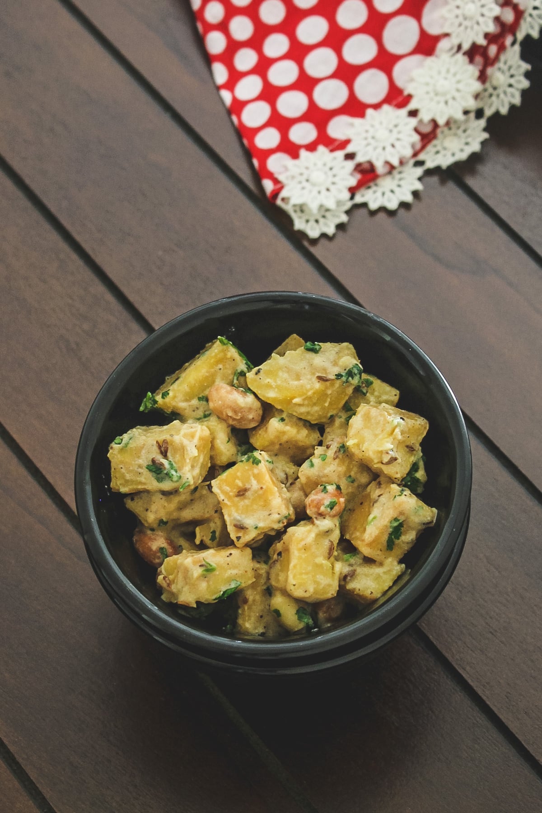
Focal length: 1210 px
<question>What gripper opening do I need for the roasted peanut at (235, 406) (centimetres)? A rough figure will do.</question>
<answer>roughly 1 centimetre</answer>
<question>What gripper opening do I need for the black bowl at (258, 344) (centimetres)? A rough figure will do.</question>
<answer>roughly 11 centimetres</answer>
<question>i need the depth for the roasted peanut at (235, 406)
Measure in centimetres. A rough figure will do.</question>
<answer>34 centimetres from the camera.</answer>
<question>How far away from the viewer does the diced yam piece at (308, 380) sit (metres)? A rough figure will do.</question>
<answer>It's about 0.34 metres away.</answer>
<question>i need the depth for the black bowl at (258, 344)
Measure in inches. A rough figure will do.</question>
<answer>Approximately 14 inches.</answer>
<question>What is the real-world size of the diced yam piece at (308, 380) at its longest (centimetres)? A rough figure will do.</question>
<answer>3 centimetres, roughly.</answer>
